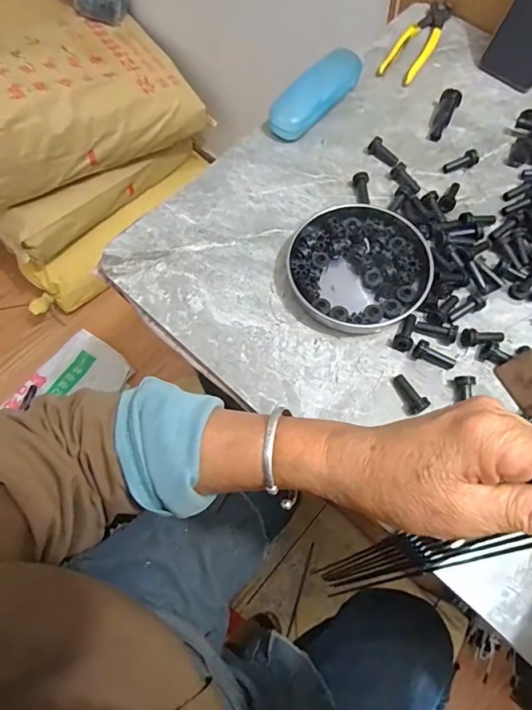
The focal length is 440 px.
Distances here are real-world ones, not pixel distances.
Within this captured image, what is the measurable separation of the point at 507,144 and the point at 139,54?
3.209 ft

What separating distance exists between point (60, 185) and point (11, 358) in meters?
0.611

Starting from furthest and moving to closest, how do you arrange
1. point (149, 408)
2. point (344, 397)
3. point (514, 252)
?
point (514, 252), point (344, 397), point (149, 408)

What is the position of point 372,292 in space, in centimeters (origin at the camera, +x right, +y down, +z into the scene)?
(11.1, -6.5, 45.8)

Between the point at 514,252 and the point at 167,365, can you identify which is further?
the point at 167,365

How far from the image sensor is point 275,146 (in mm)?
531

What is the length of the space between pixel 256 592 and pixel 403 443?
3.259 feet

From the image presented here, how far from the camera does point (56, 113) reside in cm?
96.0

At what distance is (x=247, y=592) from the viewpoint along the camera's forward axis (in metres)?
1.050

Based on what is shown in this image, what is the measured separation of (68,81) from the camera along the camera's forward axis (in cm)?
96.7

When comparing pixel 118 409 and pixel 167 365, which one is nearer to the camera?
pixel 118 409

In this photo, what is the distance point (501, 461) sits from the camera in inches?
7.43

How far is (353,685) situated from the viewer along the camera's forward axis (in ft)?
1.665

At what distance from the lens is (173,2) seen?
1302 millimetres

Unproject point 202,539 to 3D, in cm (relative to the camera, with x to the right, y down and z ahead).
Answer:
(-8.0, 23.2, 55.1)

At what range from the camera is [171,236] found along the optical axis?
0.481m

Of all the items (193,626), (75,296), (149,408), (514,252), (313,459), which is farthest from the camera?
(75,296)

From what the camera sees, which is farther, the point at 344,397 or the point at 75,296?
the point at 75,296

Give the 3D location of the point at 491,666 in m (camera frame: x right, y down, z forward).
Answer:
(0.501, 0.690, 0.974)

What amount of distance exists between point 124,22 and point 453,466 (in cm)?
142.5

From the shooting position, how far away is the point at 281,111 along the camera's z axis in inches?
20.39

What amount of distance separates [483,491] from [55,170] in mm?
1118

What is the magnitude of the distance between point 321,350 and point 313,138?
282 millimetres
